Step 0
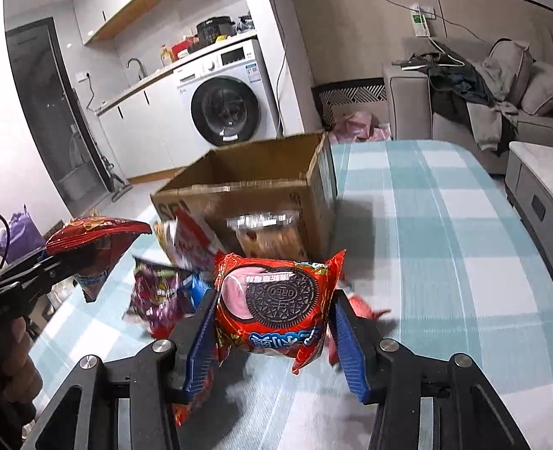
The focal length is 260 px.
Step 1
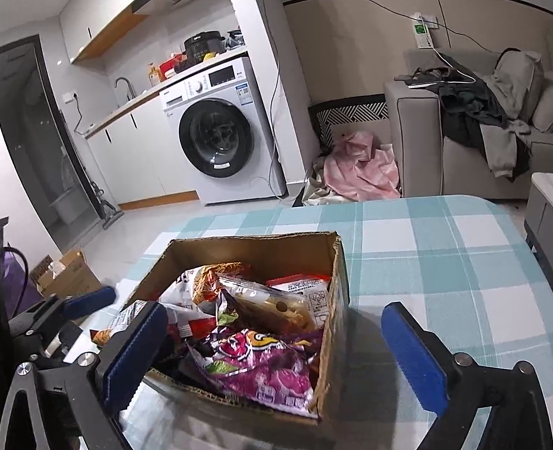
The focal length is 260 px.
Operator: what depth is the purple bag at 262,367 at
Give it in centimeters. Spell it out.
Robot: Fifteen centimetres
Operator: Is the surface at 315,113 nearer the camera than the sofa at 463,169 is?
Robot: Nope
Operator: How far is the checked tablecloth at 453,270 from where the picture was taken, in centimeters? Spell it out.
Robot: Thirty centimetres
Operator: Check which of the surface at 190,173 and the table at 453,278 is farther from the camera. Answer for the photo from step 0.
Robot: The surface at 190,173
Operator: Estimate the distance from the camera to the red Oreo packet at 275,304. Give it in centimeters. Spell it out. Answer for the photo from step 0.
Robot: Ten centimetres
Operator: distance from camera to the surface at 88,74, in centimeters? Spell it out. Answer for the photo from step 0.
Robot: Two hundred two centimetres
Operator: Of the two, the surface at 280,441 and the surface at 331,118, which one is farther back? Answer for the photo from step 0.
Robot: The surface at 331,118
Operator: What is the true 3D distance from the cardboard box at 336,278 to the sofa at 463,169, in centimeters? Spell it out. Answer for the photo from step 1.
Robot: One hundred twenty-three centimetres
